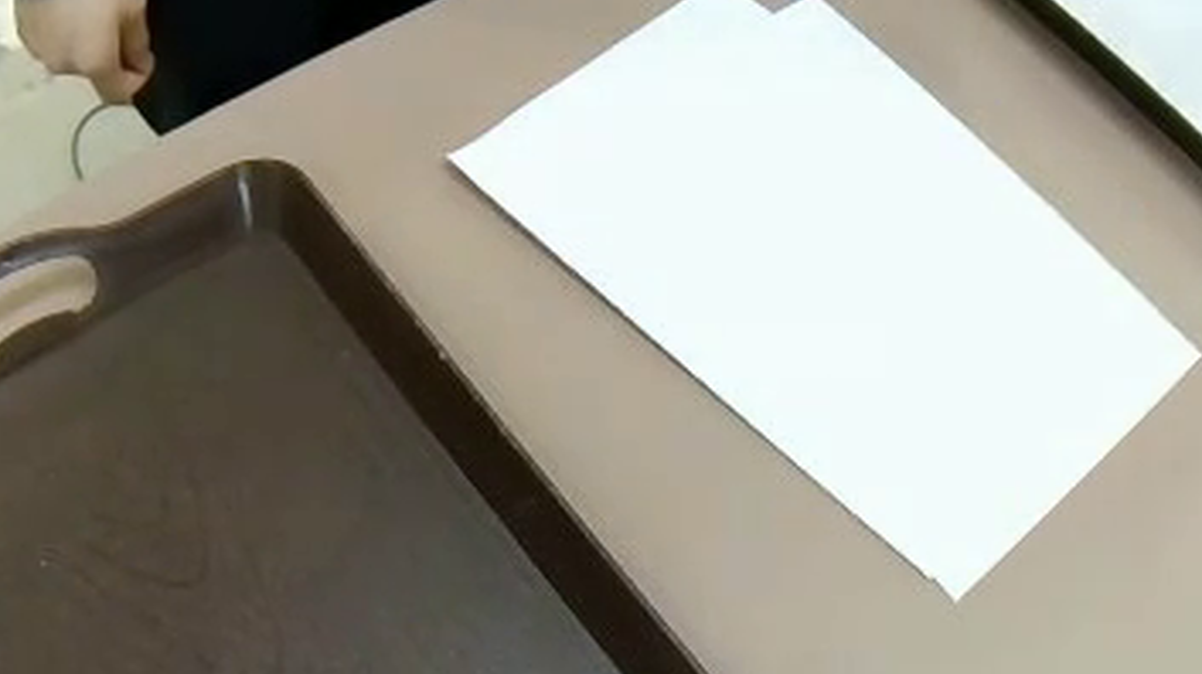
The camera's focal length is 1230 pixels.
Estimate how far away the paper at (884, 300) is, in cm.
62.2
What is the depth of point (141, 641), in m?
0.445
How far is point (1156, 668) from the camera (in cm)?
52.4
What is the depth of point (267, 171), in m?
0.522
